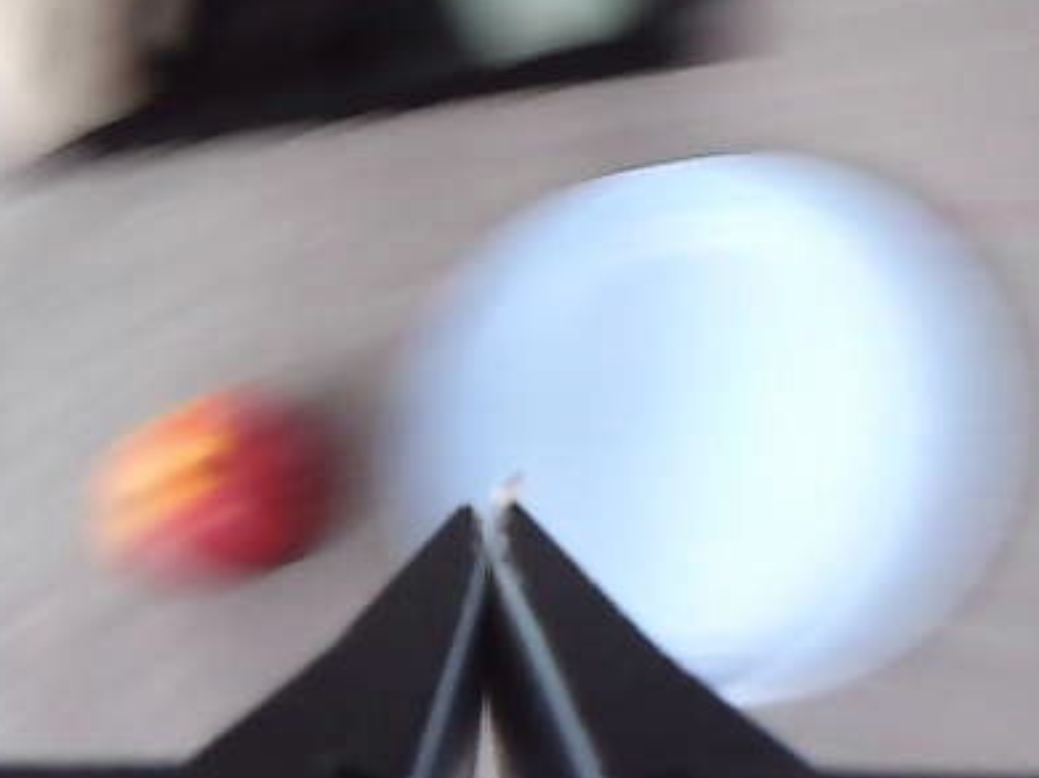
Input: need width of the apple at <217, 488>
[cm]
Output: Approx. 7 cm.
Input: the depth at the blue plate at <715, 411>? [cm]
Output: Approx. 43 cm.
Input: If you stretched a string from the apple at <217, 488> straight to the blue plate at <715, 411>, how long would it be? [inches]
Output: Approx. 7 in.
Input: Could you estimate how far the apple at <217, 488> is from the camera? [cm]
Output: Approx. 45 cm.
